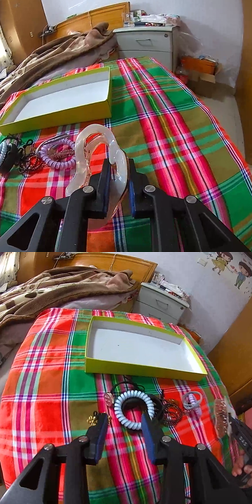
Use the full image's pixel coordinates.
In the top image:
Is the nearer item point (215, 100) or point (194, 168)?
point (194, 168)

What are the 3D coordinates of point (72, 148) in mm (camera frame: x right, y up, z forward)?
(-73, -32, 174)

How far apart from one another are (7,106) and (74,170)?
1.390ft

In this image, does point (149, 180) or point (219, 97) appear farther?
point (219, 97)

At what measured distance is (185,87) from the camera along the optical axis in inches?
9.81

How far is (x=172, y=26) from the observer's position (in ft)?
2.184

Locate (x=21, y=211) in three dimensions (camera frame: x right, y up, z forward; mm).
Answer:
(-134, -112, 107)

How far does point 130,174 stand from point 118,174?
1.1cm

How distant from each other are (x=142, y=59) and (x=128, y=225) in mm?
421

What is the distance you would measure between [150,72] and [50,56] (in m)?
1.019

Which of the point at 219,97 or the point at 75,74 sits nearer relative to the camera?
the point at 75,74

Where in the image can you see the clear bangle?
[96,148]

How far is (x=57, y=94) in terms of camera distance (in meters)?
0.303

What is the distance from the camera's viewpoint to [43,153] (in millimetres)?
144

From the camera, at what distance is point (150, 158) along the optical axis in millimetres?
156

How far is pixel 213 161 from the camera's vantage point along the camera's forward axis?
13.6 cm

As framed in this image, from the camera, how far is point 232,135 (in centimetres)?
71.3

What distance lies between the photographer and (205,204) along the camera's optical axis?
104mm
